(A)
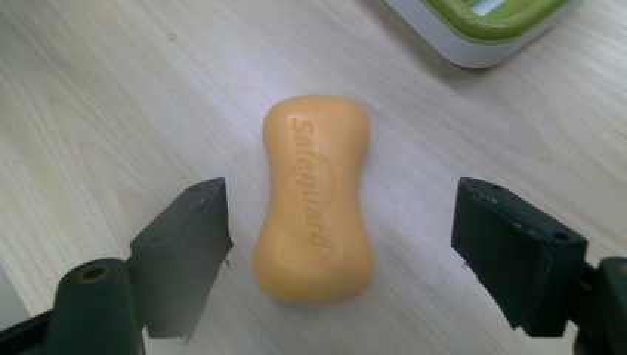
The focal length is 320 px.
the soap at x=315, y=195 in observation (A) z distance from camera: 13.2 centimeters.
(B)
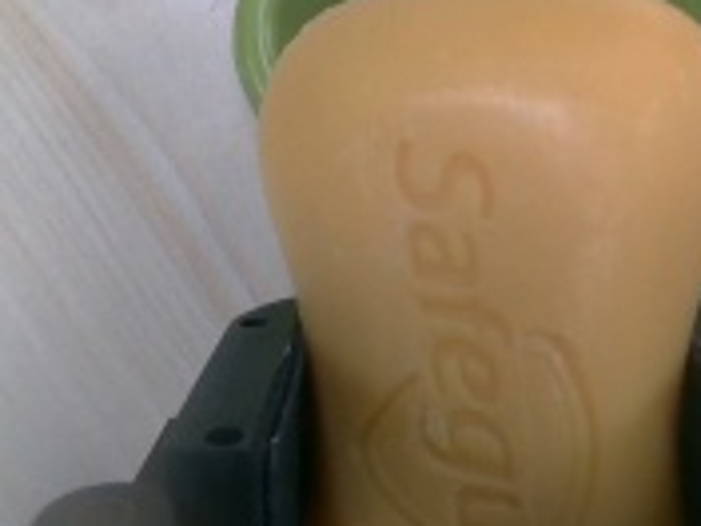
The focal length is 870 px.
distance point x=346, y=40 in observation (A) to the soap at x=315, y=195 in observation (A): 10.4 centimeters.
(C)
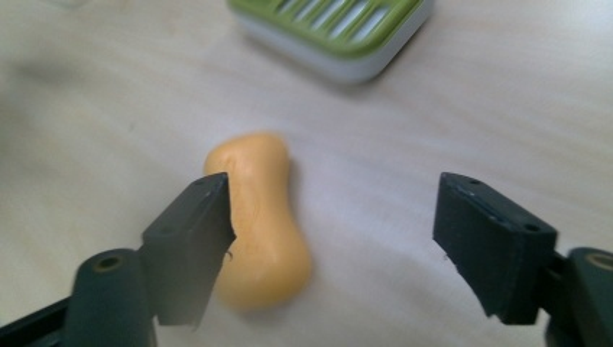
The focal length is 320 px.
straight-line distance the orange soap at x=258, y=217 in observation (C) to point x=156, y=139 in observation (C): 12.5 centimeters.
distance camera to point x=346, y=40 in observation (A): 18.6 centimeters.
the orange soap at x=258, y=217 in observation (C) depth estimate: 15.2 centimeters.
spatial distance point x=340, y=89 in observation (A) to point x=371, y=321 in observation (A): 11.9 centimeters.
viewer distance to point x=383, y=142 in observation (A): 16.7 centimeters.
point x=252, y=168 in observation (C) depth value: 16.4 centimeters.
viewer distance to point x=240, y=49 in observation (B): 14.5 centimeters.
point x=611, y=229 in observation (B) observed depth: 6.5 centimeters.
